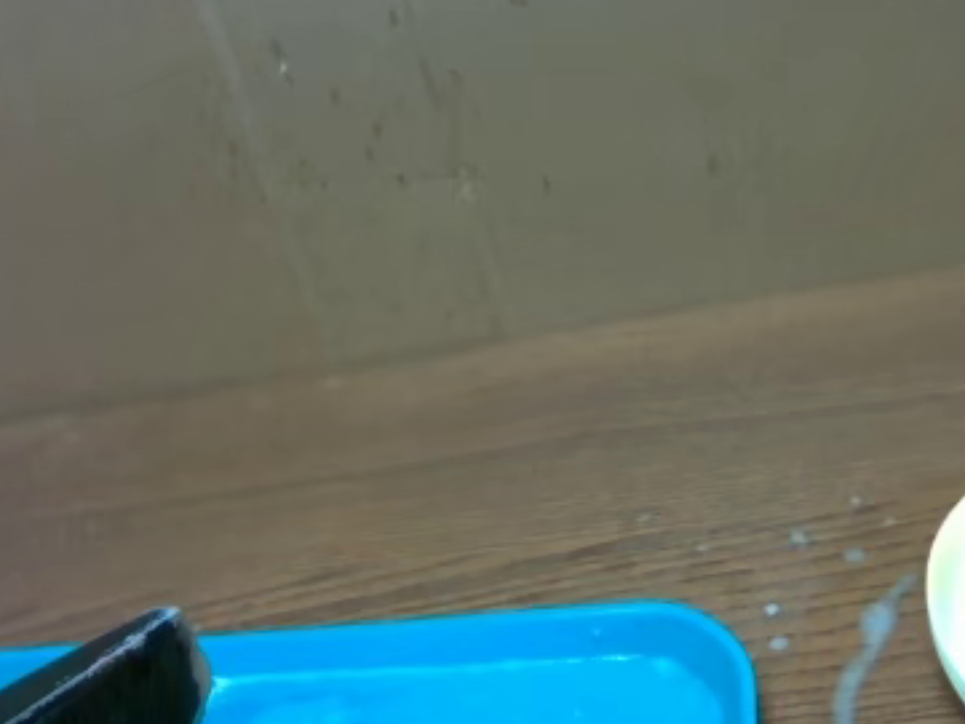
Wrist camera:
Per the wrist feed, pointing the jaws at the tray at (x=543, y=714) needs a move down.
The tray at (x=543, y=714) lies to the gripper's left.
